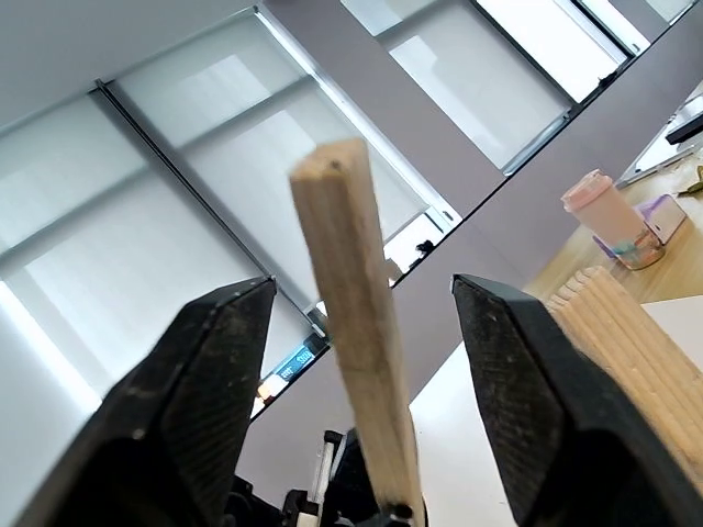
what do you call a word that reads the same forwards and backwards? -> It's called a palindrome.
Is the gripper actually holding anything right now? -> No, the jaws look open, with a wooden bar between them that they don't appear to be touching.
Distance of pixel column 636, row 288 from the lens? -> 55.8 centimeters
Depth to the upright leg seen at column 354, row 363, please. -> 7.4 centimeters
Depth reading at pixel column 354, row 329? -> 7.1 centimeters
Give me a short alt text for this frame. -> Tilted gripper view of a wooden bar between two black jaws, with covered windows behind.
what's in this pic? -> A tilted view from a gripper with two black jaws either side of a pale wooden bar, with a ribbed wooden piece, a pinkish container and a wooden surface to the right and windows with blinds behind.
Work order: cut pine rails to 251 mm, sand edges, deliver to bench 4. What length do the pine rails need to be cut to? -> The pine rails need to be cut to 251 mm.
